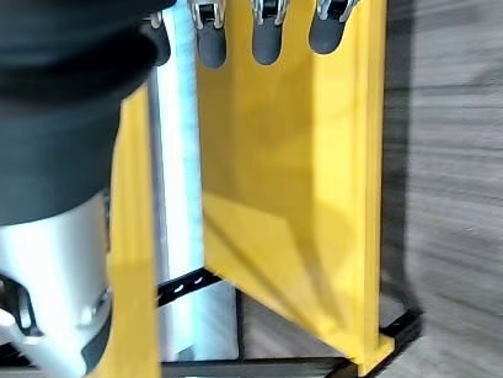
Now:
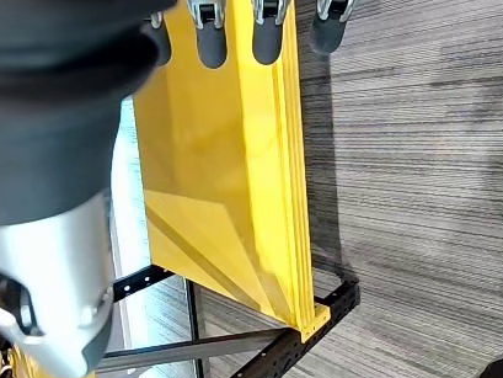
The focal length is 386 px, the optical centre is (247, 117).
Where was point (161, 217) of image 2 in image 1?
[215, 219]
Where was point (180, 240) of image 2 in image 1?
[233, 247]
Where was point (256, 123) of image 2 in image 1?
[328, 138]
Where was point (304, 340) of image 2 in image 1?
[364, 373]
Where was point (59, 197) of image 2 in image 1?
on the gripper
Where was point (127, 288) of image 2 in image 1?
[176, 291]
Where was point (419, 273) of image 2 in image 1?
[497, 314]
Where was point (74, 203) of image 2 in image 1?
on the gripper
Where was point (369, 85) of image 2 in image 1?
[455, 102]
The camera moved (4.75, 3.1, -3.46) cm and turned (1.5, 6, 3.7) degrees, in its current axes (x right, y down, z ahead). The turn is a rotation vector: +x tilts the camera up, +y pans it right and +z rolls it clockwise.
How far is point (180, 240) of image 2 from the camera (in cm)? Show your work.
Same point in image 1: (233, 247)
Lens distortion: small
Corrected for the turn = (233, 247) rotated by (-1.5, -6, -3.7) degrees = (201, 261)
Shift in x = 201 - 180 = 21 px
Pixels from centre = 201 - 247 = -46 px
Depth = (focal length · move right - pixels from centre · move ahead) / shift = (386 · 4.75 - (-46) · (-3.46)) / 21 = (1833.5 - 159.16) / 21 = 1674.34 / 21 = 79.7 cm
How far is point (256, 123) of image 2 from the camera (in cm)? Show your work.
Same point in image 1: (328, 138)
Lens distortion: small
Corrected for the turn = (328, 138) rotated by (-1.5, -6, -3.7) degrees = (288, 144)
Shift in x = 288 - 256 = 32 px
Pixels from centre = 288 - 247 = 41 px
Depth = (focal length · move right - pixels from centre · move ahead) / shift = (386 · 4.75 - 41 · (-3.46)) / 32 = (1833.5 - (-141.86)) / 32 = 1975.36 / 32 = 61.7 cm
